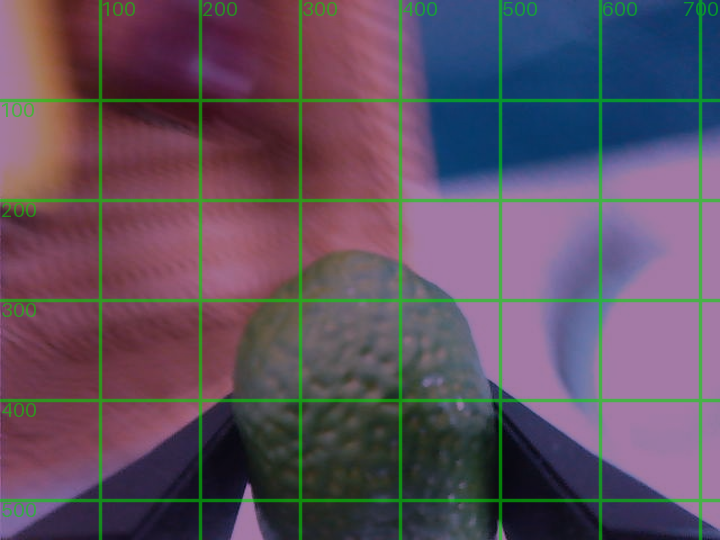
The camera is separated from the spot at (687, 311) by 34.2 cm.
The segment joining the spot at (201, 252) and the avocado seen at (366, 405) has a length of 17.0 cm.
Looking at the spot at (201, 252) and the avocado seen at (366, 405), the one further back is the spot at (201, 252).
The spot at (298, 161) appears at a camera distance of 24.2 cm.
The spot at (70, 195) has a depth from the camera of 21.6 cm.
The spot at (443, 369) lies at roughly 9.2 cm from the camera.
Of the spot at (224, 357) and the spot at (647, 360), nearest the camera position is the spot at (224, 357).
